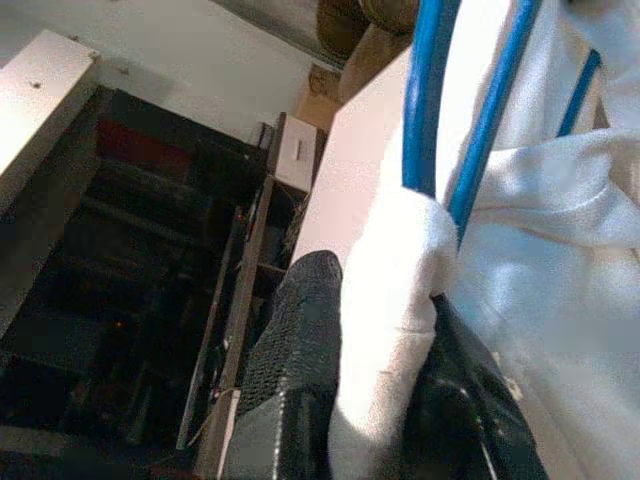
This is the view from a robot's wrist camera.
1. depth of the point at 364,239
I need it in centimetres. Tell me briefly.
The estimated depth of the point at 364,239 from the camera is 6.2cm.
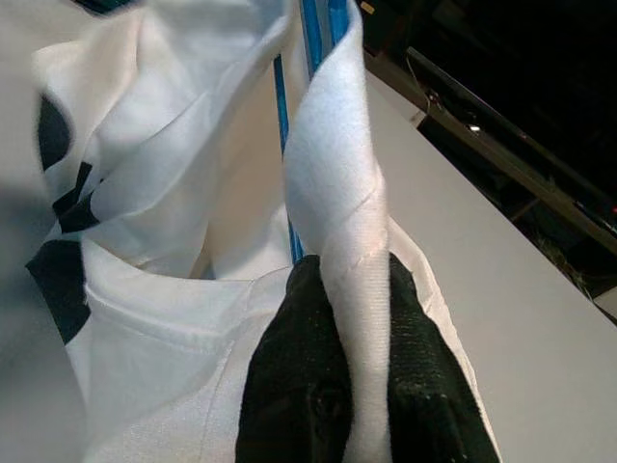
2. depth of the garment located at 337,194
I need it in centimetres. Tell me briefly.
The estimated depth of the garment located at 337,194 from the camera is 6.5cm.
